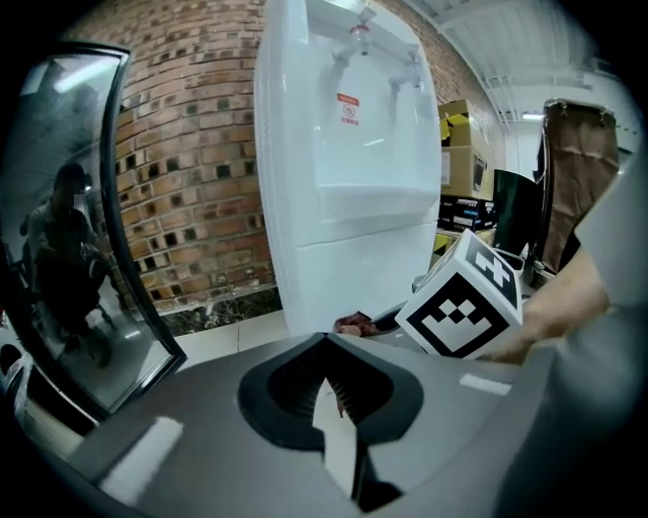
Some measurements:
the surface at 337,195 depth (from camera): 14 cm
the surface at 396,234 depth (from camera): 21 cm
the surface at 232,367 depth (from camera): 6 cm
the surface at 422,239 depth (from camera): 25 cm
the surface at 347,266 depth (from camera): 18 cm
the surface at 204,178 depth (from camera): 38 cm
